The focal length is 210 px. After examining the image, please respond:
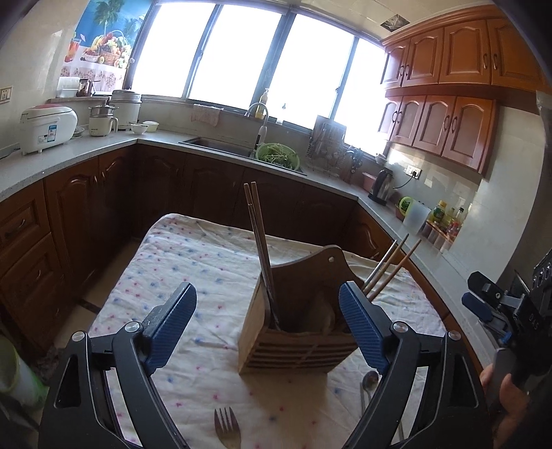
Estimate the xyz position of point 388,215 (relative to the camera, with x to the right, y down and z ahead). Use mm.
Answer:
(698, -63, 1062)

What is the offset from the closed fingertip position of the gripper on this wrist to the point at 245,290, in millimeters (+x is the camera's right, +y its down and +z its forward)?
(-37, 82, 245)

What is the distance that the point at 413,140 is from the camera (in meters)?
1.079

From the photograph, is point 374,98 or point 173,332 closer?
point 173,332

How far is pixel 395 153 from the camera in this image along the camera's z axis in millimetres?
1666

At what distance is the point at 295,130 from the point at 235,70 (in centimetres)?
78.0

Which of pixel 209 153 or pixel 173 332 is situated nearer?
pixel 173 332

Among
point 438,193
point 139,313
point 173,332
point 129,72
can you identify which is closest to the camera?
point 173,332

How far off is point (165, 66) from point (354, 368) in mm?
2326

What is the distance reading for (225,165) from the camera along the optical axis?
1.145 metres

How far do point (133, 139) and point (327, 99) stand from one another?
157.6 centimetres

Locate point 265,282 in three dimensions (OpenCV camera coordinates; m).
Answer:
(0.000, 0.058, 0.216)

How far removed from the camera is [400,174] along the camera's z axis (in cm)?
155.7

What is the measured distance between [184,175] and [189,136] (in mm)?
460

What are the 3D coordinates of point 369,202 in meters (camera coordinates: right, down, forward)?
(0.628, -0.144, 1.179)

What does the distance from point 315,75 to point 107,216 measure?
6.299ft

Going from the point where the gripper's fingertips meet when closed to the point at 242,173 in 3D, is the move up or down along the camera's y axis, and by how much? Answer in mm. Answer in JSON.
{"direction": "up", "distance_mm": 334}

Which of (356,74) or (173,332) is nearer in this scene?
(173,332)

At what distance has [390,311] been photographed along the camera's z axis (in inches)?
16.80

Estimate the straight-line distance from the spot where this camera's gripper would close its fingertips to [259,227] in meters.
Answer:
0.073

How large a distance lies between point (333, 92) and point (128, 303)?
202.2cm

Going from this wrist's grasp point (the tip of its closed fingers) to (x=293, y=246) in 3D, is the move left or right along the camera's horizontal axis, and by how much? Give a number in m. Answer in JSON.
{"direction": "right", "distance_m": 0.071}

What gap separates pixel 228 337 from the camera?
0.920 ft

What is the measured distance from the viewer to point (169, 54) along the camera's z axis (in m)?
1.343

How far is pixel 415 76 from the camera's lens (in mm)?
885

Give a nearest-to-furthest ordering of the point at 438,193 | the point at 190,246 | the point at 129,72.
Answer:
1. the point at 190,246
2. the point at 438,193
3. the point at 129,72

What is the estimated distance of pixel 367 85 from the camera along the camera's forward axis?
1.497m
